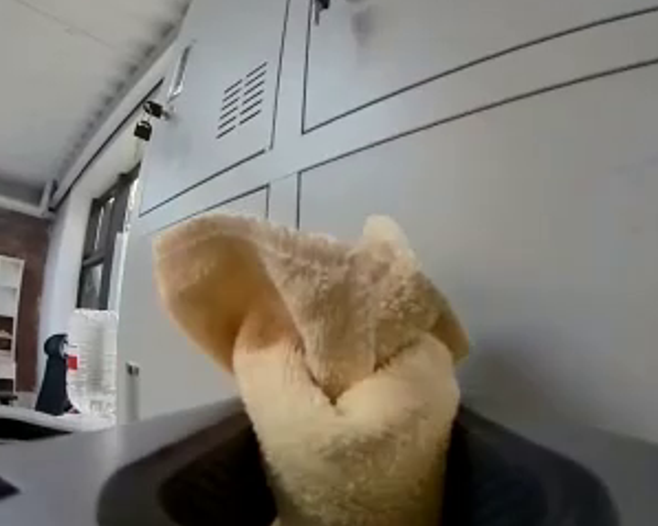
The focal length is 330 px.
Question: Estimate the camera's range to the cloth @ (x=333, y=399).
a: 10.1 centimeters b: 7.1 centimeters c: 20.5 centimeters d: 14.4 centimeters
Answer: b

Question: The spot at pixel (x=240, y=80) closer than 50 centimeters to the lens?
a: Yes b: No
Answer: a

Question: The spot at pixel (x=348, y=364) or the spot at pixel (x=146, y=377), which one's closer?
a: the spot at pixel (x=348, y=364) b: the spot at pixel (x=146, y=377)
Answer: a

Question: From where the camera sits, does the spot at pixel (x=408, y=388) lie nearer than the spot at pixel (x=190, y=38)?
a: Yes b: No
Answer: a

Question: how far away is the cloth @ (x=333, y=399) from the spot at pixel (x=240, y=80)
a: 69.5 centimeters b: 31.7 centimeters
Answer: b

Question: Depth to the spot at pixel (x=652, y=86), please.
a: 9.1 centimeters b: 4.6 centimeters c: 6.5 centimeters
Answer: a

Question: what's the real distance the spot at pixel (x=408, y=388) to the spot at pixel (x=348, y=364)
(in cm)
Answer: 1.4 centimeters.

